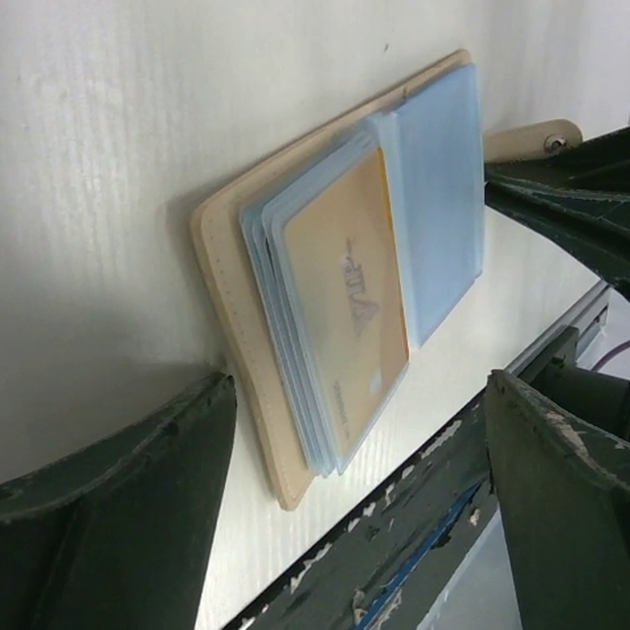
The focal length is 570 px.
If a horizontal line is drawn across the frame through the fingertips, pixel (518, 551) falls below it.
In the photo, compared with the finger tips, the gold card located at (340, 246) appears higher.
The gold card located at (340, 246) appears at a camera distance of 160 mm.
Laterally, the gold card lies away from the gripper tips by 4 mm left.
